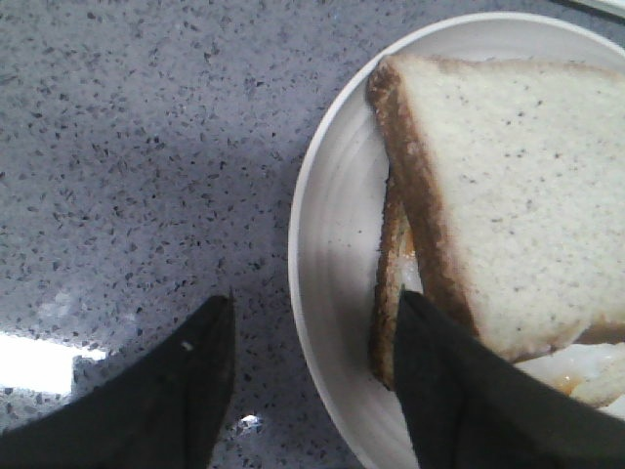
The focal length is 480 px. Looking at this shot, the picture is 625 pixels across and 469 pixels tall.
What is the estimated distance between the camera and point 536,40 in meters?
0.203

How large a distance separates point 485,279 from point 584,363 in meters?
0.077

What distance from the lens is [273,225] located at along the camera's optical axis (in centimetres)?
18.5

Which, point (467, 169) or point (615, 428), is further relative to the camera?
point (467, 169)

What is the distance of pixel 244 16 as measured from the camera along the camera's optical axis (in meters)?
0.197

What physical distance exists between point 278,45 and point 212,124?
0.044 m

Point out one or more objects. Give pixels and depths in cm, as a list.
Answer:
- plate (336, 282): 18.4 cm
- worktop (147, 148): 17.9 cm
- sandwich (508, 186): 15.7 cm

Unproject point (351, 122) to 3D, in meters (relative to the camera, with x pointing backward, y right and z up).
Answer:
(-0.183, 0.014, 0.034)

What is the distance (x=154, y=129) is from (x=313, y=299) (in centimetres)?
8.7

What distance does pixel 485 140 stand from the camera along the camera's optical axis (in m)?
0.164

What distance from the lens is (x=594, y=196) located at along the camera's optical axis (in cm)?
16.5

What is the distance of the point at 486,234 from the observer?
0.483 ft

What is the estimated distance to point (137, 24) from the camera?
7.33 inches

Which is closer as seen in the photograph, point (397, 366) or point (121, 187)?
point (397, 366)

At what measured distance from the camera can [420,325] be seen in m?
0.099

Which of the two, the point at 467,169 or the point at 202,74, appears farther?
the point at 202,74

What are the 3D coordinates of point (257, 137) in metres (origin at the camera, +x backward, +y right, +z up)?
(-0.189, -0.022, 0.030)
